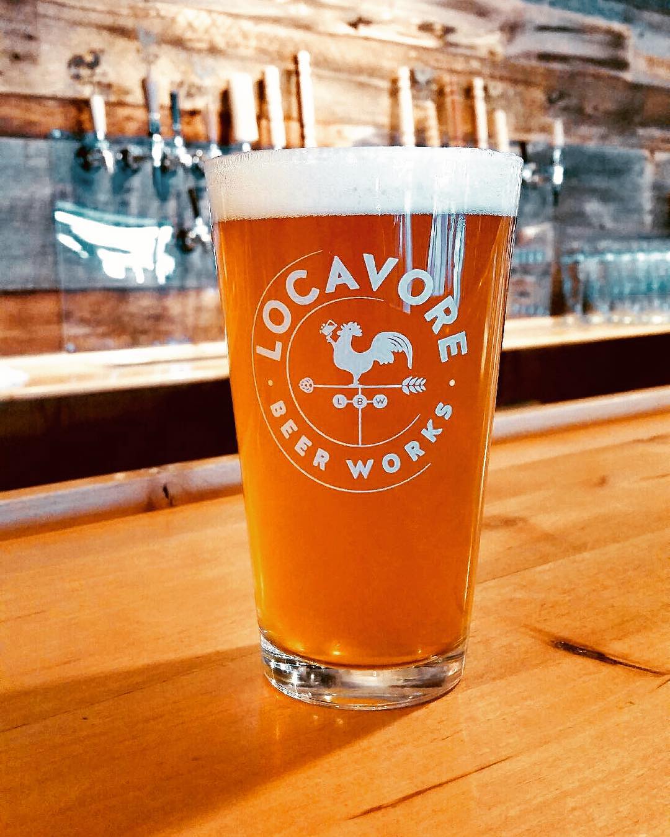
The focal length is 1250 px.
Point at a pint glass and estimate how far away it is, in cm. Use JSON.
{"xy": [365, 403], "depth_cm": 33.6}
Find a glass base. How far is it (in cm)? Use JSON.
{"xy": [361, 679], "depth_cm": 34.3}
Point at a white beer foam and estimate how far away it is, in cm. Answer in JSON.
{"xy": [363, 181], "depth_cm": 33.1}
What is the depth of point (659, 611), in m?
0.392
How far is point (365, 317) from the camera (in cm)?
33.0
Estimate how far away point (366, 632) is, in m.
0.345
